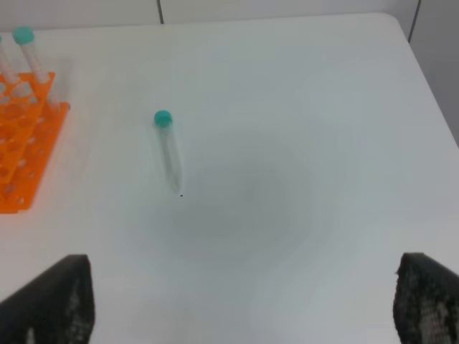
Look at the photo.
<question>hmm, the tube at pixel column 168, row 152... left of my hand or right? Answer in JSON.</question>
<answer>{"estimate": "left"}</answer>
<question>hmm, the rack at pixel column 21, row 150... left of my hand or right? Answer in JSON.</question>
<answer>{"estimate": "left"}</answer>
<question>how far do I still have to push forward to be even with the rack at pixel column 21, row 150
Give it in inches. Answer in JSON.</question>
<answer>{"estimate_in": 12.1}</answer>
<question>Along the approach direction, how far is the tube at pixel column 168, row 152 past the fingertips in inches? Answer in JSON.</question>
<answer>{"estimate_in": 14.4}</answer>
